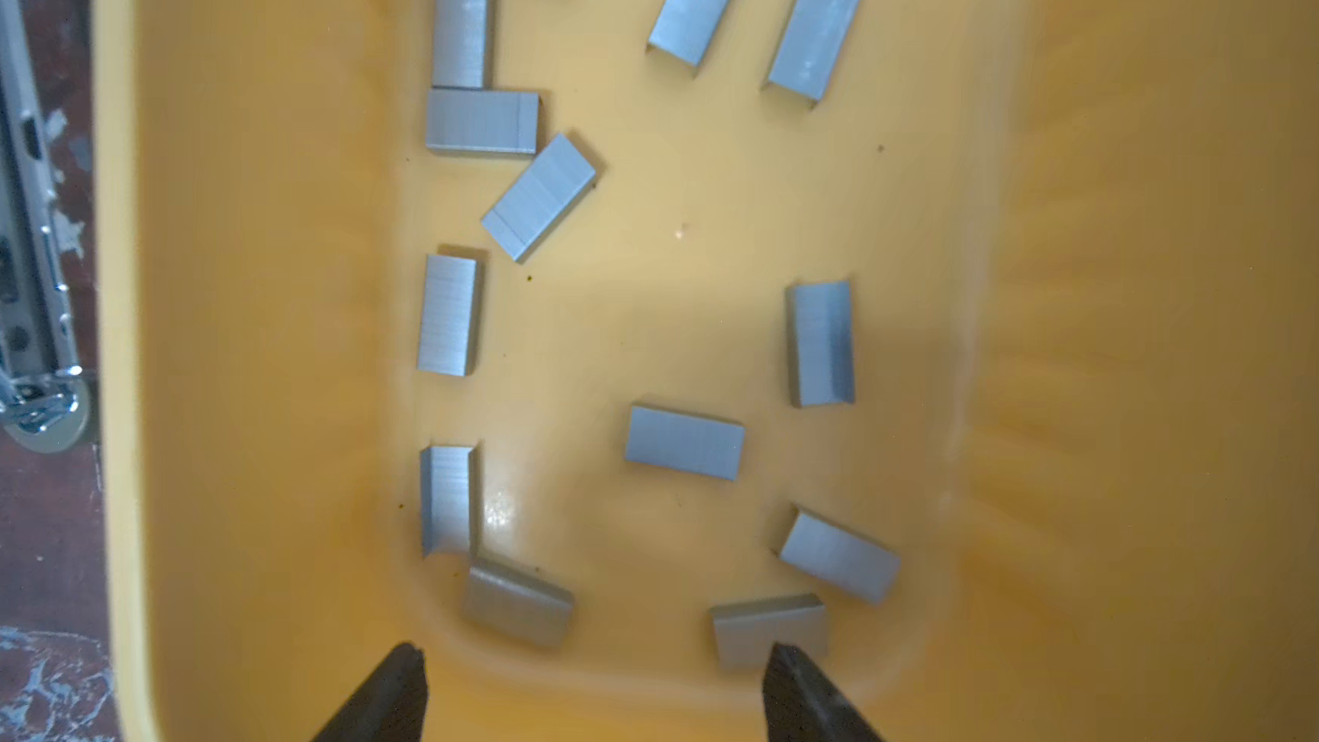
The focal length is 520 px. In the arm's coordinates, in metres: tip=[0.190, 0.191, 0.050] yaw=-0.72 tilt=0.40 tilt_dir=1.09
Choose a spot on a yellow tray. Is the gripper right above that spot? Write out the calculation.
Yellow tray: at (1058, 171)
Going straight down, the gripper lands at: (597, 577)
Gap right in the image ≈ 0.100 m
Gap up in the image ≈ 0.089 m
Image right, in the arm's axes = (cos(yaw), sin(yaw)) = (cos(-0.72), sin(-0.72)) = (0.752, -0.659)
Image up, in the arm's axes = (-sin(yaw), cos(yaw)) = (0.659, 0.752)
Move = gap right × image right + gap up × image up = 0.100 × (0.752, -0.659) + 0.089 × (0.659, 0.752) = (0.134, 0.001) m
Goal = tip + move = (0.190, 0.191) + (0.134, 0.001) = (0.324, 0.192) m
Distance to move = √(0.134² + 0.001²) = 0.134 m
Lined up (within 0.02 m)? 0.134 ≥ 0.02, so no
